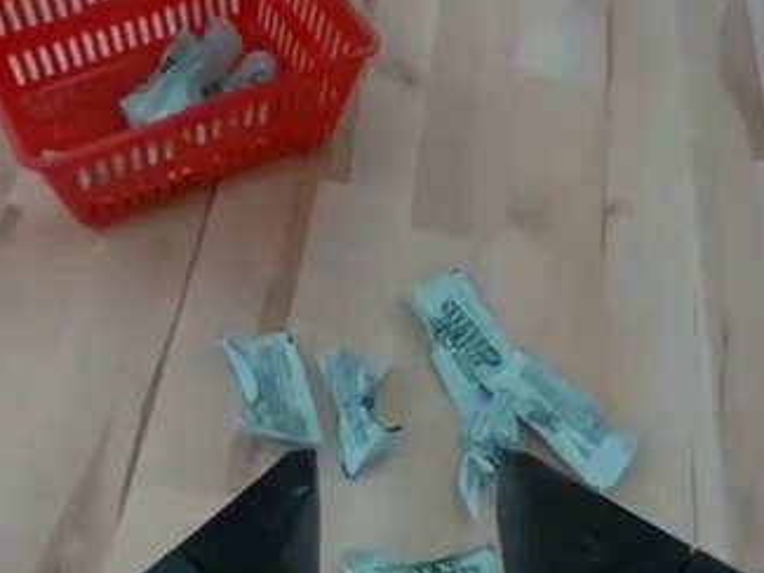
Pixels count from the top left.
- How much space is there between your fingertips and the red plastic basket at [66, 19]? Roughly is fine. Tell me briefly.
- 13 inches, roughly.
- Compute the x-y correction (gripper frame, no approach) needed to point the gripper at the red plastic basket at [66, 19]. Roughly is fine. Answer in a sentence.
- Move 5 inches to the left and 3 inches up.
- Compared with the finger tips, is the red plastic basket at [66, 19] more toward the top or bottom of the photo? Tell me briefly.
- The red plastic basket at [66, 19] is closer to the top edge than the finger tips.
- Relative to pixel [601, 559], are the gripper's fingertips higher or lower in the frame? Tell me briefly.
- The gripper's fingertips are higher in the frame.
